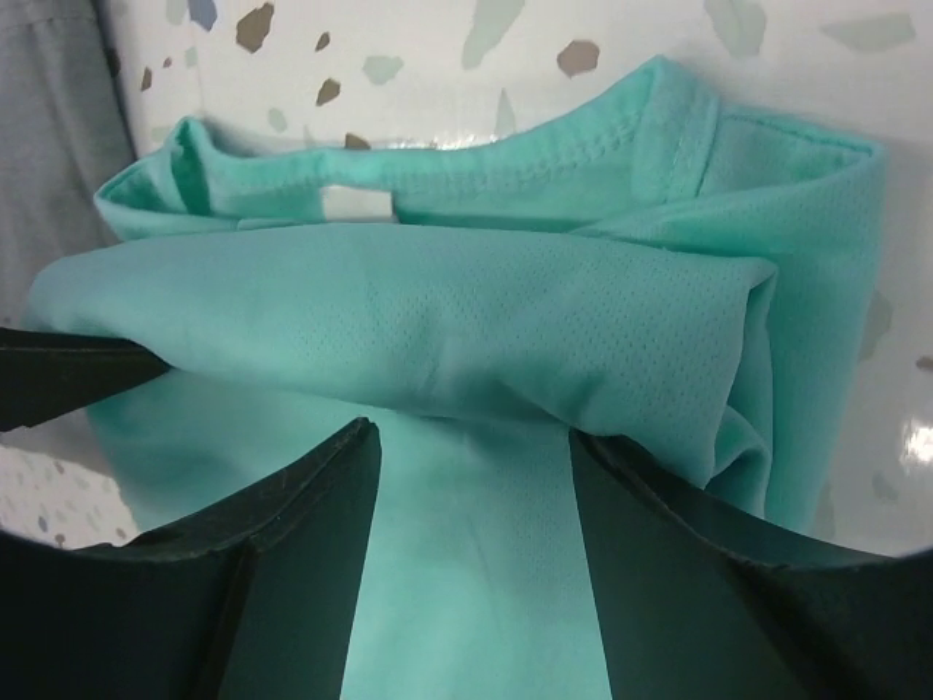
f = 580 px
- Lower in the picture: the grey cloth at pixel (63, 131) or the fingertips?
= the fingertips
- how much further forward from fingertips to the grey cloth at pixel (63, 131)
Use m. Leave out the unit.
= 0.120
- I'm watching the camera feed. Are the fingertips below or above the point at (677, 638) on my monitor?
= above
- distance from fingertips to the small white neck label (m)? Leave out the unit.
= 0.079
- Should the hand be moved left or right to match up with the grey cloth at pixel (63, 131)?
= left
